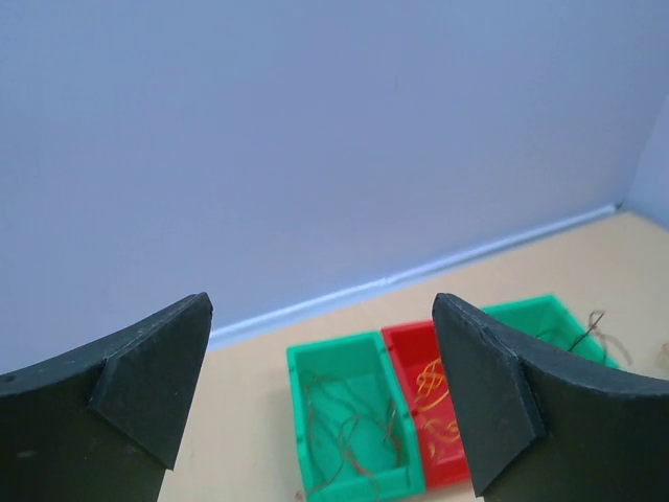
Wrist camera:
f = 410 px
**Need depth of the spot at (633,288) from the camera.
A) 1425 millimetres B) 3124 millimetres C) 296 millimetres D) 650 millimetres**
D

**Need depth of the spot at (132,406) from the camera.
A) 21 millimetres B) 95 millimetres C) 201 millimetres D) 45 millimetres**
B

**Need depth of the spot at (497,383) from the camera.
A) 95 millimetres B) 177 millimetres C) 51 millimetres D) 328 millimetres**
A

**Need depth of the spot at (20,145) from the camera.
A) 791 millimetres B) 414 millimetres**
B

